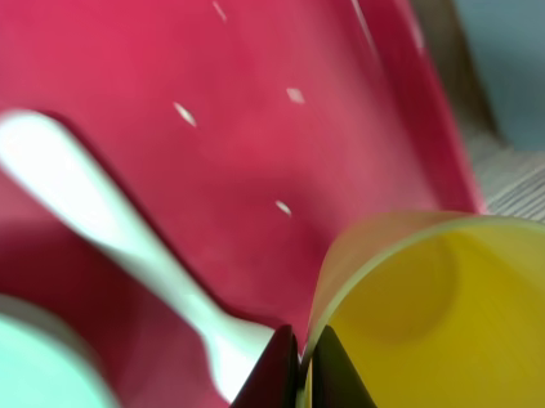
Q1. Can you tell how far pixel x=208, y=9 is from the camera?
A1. 15.9 cm.

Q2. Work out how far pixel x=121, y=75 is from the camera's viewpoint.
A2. 15.4 cm.

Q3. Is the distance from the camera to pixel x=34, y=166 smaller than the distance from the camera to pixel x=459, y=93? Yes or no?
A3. Yes.

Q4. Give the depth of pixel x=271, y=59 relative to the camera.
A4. 16.8 cm.

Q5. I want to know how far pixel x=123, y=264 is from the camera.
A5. 15.9 cm.

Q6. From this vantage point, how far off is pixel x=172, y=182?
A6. 16.3 cm.

